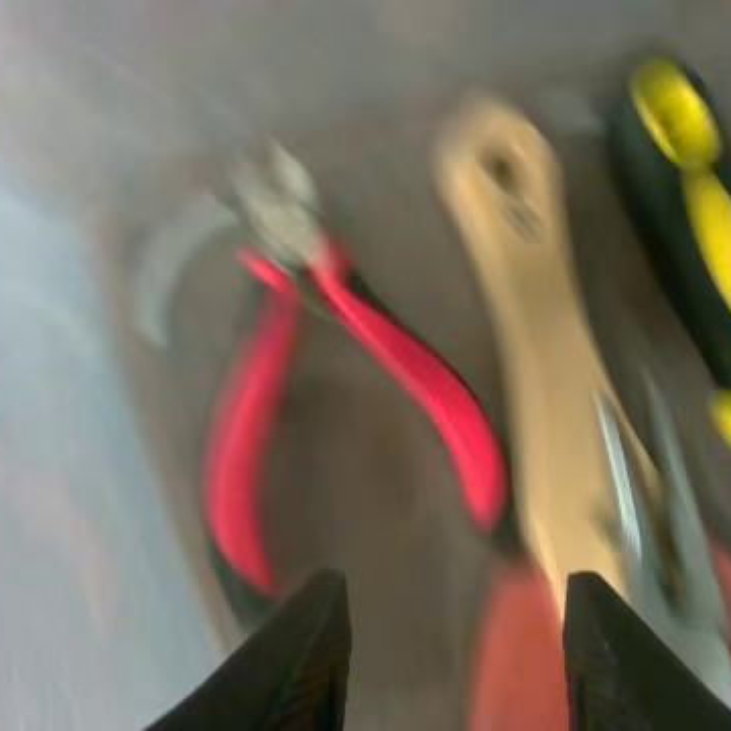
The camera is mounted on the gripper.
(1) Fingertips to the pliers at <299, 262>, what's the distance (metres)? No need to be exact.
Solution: 0.10 m
